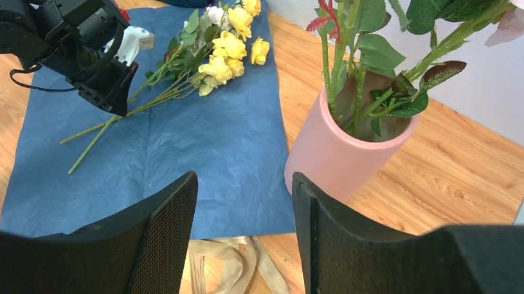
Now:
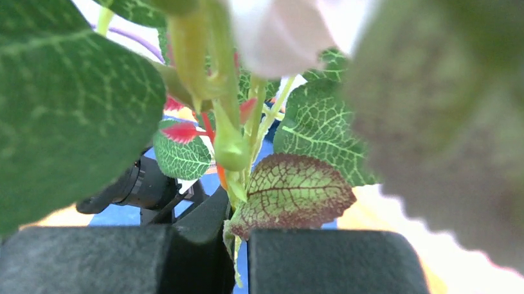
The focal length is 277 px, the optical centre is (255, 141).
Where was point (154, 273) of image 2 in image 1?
on the gripper
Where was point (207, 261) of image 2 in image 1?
on the gripper
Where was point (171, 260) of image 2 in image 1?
on the gripper
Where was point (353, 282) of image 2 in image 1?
on the gripper
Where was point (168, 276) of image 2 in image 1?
on the gripper
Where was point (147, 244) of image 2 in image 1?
on the gripper
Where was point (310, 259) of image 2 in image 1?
on the gripper
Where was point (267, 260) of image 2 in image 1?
on the gripper
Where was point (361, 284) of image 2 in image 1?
on the gripper
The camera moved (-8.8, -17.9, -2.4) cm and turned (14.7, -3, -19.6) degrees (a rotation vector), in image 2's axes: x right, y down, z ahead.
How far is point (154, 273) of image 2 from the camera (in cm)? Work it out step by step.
In image 1: it moves with the camera, so can't triangulate
Depth by eye ≈ 3.1 cm
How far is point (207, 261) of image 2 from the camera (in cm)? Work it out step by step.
In image 1: it moves with the camera, so can't triangulate
Depth by eye ≈ 4.8 cm
